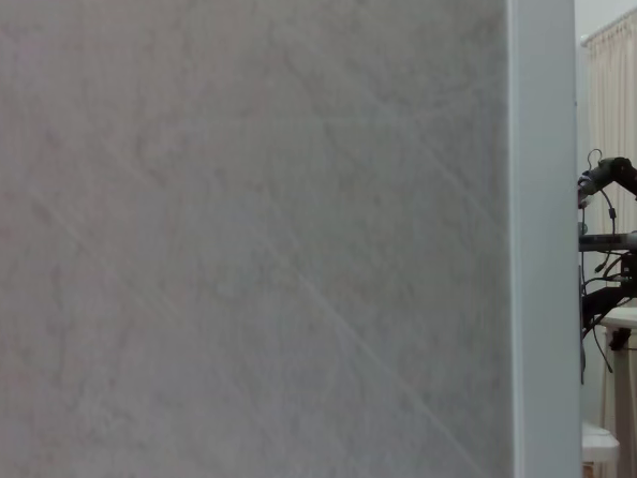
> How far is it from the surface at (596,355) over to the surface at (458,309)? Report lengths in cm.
Somewhere around 203.5 cm.
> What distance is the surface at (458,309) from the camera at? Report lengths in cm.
About 54.7 cm.
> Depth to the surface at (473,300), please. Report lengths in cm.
The depth is 54.8 cm.
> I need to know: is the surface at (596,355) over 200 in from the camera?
No
